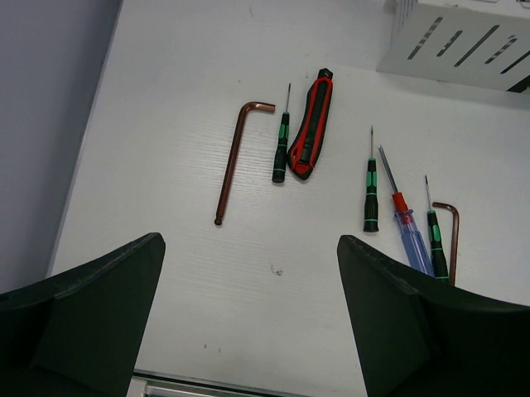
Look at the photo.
Question: Holding the green screwdriver seen at (282, 153) in place, would the gripper need a rightward shift to come in line with it?
Answer: yep

Question: Are the robot's fingers to the right of the brown hex key seen at (232, 160)?
Answer: yep

Question: gripper goes 0.1 meters forward, fingertips past the green screwdriver seen at (282, 153)?
Answer: nope

Question: If the gripper were moved 0.5 meters forward, would its fingertips pass beyond the brown hex key seen at (232, 160)?
Answer: yep

